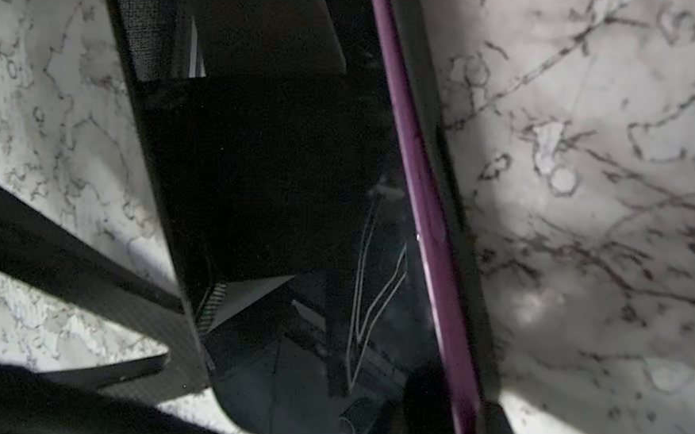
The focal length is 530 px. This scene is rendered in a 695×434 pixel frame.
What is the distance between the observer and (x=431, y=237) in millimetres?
96

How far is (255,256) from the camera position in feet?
0.411

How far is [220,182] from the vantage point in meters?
0.123

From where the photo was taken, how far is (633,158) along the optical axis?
78 mm

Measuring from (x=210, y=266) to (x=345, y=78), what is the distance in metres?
0.057

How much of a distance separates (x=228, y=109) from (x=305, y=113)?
0.019 meters

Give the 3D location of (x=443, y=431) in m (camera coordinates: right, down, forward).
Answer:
(0.019, 0.037, 0.104)

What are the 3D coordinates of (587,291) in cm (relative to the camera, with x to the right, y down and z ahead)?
(4.2, 1.2, 9.0)

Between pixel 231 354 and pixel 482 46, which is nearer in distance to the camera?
pixel 482 46

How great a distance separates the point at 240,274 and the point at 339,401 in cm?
3.4

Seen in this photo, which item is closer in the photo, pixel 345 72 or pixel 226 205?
pixel 345 72

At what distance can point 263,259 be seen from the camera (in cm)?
12.4

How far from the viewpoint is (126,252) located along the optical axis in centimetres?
17.1

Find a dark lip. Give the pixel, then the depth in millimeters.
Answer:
(439, 165), 95 millimeters

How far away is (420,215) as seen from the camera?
0.096m

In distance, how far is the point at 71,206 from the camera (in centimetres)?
18.0

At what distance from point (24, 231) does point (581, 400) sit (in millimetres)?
125

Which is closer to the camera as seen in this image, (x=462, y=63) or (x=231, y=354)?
(x=462, y=63)
